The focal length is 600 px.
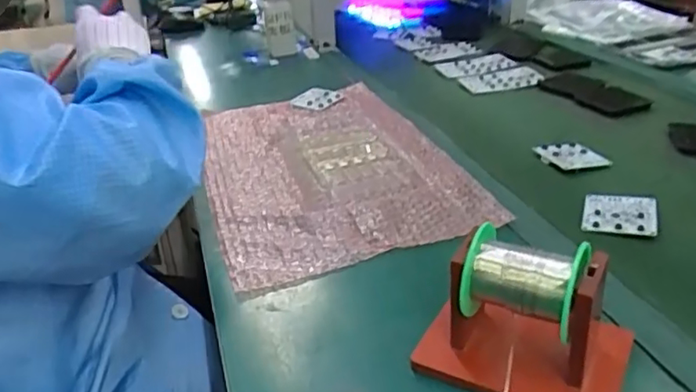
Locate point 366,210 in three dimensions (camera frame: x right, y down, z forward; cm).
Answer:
(2.0, 1.5, 64.5)

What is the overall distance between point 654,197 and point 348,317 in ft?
1.200

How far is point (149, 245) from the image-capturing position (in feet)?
1.789

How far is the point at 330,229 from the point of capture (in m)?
0.621

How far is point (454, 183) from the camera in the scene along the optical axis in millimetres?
683

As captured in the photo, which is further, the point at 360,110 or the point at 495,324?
the point at 360,110

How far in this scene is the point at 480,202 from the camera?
2.112 ft

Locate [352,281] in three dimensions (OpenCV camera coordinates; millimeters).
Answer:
(4, 77, 547)

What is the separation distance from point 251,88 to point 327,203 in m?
0.649

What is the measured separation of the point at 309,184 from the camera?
70.5 centimetres

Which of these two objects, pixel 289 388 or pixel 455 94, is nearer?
pixel 289 388

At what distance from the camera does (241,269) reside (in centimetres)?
57.8

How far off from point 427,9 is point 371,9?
0.137m

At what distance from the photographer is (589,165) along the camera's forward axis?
72.5 cm

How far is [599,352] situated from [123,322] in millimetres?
511

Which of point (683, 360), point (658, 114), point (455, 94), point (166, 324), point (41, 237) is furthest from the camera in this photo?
point (455, 94)

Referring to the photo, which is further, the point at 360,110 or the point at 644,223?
the point at 360,110

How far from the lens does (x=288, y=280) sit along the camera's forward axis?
0.558m

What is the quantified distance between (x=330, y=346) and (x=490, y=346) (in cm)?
12.4

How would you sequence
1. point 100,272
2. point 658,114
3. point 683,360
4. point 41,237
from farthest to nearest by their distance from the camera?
point 658,114 > point 100,272 > point 41,237 > point 683,360

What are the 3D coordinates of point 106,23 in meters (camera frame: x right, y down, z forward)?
(-0.286, -0.205, 0.717)

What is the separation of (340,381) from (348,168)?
344 millimetres

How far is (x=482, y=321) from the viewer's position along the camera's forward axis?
0.452 meters
